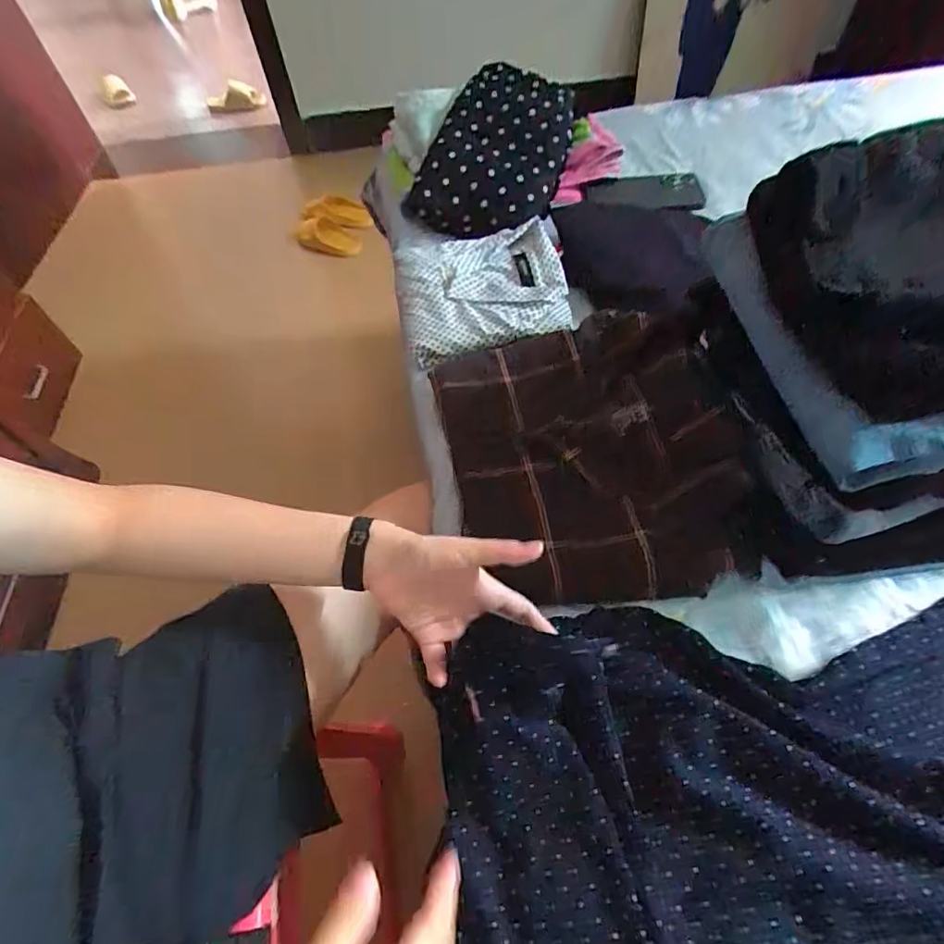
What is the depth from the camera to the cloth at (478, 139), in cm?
78.0
